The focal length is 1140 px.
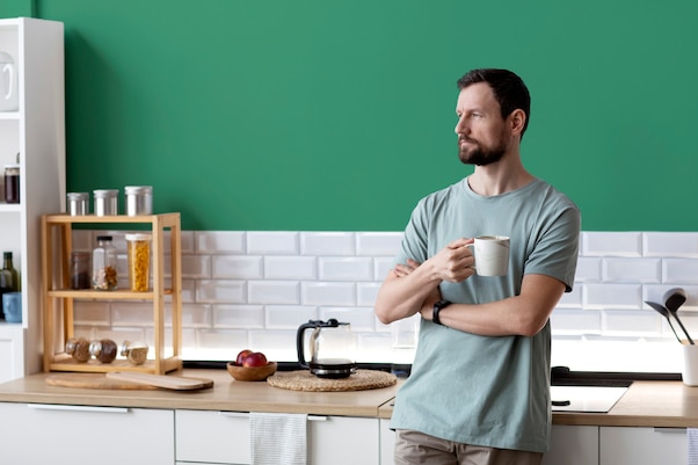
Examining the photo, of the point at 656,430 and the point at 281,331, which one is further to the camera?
the point at 281,331

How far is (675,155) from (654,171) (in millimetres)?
93

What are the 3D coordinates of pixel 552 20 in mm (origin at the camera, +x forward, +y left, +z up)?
(4281, -763, 795)

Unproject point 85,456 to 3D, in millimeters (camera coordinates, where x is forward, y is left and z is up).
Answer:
(4047, 933, -791)

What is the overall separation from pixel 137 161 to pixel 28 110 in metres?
0.49

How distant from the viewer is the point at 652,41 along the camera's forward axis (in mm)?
4214

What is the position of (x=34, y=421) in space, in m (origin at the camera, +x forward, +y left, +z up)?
(4.09, 1.12, -0.67)

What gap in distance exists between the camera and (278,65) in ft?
14.9

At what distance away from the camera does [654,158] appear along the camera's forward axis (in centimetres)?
423

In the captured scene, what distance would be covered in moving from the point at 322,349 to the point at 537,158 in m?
1.08

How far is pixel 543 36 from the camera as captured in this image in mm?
4289

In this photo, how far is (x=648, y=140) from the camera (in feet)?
13.9

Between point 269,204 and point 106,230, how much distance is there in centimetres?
72

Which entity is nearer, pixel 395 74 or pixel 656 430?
pixel 656 430

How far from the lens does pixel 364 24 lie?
4.45 m

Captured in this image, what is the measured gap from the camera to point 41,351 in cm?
455

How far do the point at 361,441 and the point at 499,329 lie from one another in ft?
2.41

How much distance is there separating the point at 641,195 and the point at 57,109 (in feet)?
7.69

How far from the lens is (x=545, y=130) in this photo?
4.31 m

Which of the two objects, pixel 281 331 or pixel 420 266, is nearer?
pixel 420 266

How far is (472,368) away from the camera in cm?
334
